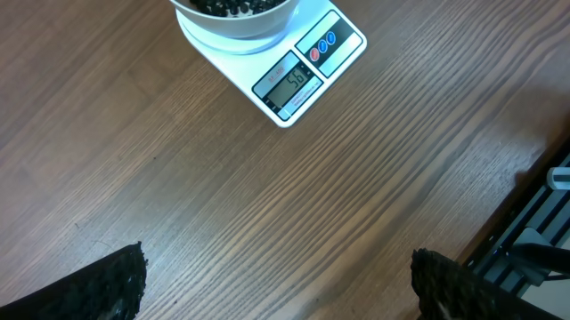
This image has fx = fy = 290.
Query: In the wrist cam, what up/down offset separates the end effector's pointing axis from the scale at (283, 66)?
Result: Up: 2.4 centimetres
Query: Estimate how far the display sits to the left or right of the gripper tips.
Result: Right: 0.6 centimetres
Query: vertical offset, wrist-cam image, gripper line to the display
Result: Up: 0.6 centimetres
